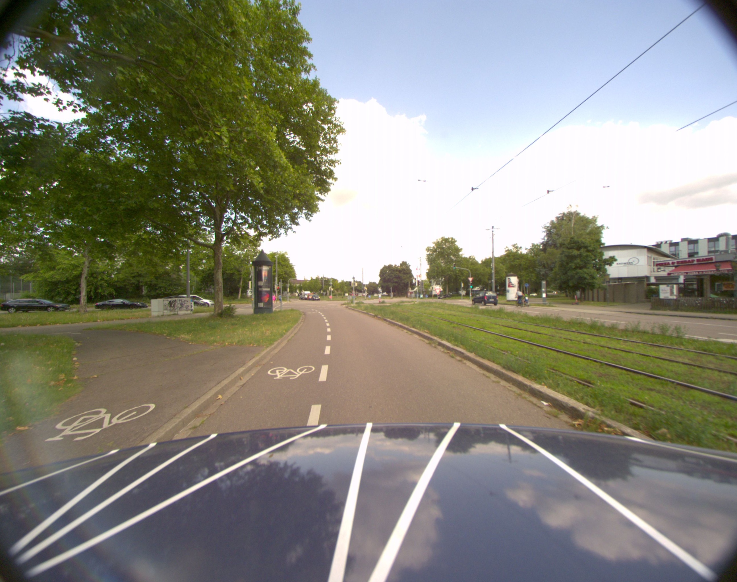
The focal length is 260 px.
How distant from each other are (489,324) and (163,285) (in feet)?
175

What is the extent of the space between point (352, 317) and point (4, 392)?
45.3 feet

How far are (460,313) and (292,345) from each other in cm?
1504

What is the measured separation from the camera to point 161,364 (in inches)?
240

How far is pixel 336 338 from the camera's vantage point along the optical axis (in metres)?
9.53

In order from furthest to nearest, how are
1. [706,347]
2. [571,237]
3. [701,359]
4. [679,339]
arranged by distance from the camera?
1. [571,237]
2. [679,339]
3. [706,347]
4. [701,359]

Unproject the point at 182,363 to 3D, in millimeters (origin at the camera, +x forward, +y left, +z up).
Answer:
(6135, 4447, -1655)

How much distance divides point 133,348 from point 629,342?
15.3 meters

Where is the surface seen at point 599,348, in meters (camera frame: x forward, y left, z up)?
(7.71, -6.83, -1.61)

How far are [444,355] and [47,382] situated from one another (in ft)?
25.7

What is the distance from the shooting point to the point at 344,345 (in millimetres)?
8030

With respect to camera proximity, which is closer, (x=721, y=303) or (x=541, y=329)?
(x=541, y=329)

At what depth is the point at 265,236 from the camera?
19.3 m

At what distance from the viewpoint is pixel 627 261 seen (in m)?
44.9

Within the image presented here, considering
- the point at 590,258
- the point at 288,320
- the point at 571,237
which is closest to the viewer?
the point at 288,320

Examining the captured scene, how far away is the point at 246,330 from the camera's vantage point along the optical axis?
426 inches

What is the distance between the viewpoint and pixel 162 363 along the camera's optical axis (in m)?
6.22

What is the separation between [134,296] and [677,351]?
6382 centimetres

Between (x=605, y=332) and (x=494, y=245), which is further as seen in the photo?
(x=494, y=245)

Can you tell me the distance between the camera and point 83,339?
996 centimetres

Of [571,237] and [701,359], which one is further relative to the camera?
[571,237]

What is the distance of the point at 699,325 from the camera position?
1227cm

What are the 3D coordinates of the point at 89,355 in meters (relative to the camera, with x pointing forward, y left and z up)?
(6.97, 7.56, -1.65)
